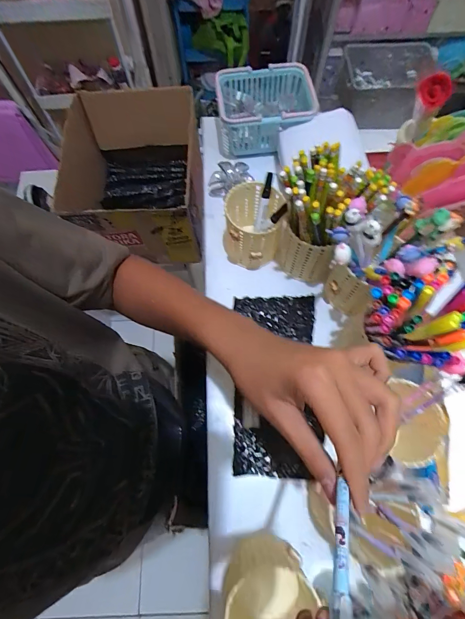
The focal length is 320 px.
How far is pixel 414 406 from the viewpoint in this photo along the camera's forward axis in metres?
0.347

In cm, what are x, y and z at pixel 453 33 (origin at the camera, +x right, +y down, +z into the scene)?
(79.0, -98.6, 113.4)

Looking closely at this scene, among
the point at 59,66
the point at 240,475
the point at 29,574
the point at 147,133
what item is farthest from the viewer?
the point at 59,66

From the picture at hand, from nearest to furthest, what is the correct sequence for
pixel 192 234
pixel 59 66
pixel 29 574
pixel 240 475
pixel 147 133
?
1. pixel 29 574
2. pixel 240 475
3. pixel 192 234
4. pixel 147 133
5. pixel 59 66

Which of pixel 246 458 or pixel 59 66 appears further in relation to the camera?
pixel 59 66

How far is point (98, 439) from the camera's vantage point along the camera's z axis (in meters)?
0.405

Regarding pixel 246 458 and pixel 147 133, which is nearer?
pixel 246 458

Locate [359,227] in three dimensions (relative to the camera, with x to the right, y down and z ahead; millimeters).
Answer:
(137, -89, 343)

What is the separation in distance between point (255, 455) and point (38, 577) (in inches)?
9.77

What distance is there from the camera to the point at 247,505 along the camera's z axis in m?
0.389

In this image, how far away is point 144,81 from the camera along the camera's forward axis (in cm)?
114.5

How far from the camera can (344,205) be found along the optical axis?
1.103 feet

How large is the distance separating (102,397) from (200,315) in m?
0.212

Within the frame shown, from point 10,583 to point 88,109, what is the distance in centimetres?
96.2

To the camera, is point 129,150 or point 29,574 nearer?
point 29,574

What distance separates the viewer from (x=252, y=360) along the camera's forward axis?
26.0 cm

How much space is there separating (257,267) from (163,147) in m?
0.633

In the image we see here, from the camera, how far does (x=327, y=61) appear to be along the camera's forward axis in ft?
3.969

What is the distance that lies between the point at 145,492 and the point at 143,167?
894 millimetres

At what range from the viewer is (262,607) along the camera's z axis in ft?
1.151

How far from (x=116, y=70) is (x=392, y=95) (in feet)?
2.923

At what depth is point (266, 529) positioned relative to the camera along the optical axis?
38.0 centimetres

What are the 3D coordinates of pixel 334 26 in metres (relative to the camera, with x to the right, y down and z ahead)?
(0.370, -1.030, 1.155)
